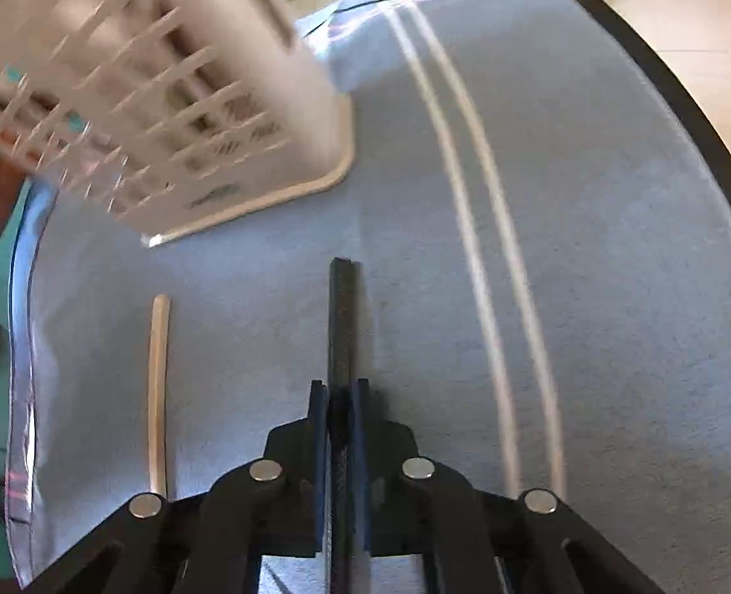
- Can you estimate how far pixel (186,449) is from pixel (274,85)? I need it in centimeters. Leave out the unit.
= 13.4
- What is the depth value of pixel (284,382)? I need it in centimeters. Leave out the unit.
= 13.1
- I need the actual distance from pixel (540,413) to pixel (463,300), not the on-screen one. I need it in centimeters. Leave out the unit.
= 4.1
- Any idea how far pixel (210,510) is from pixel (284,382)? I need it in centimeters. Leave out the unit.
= 7.1
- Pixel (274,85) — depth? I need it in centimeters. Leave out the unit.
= 10.6
